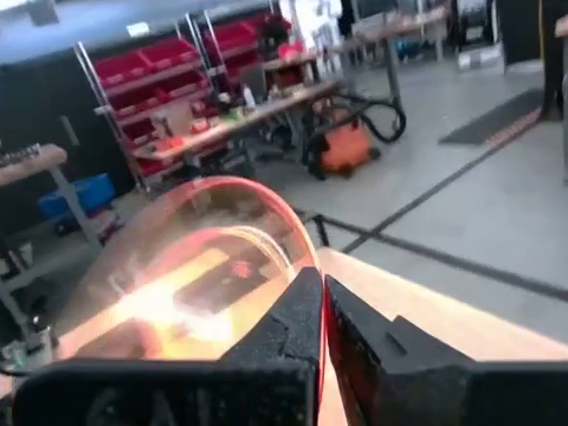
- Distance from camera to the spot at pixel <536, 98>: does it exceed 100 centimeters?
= yep
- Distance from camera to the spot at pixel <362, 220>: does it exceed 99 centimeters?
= yep
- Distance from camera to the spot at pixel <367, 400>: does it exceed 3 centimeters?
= yep
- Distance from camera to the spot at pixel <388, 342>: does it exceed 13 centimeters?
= nope
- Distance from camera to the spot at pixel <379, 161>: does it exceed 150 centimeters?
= yep
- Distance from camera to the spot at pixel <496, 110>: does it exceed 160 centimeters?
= yep
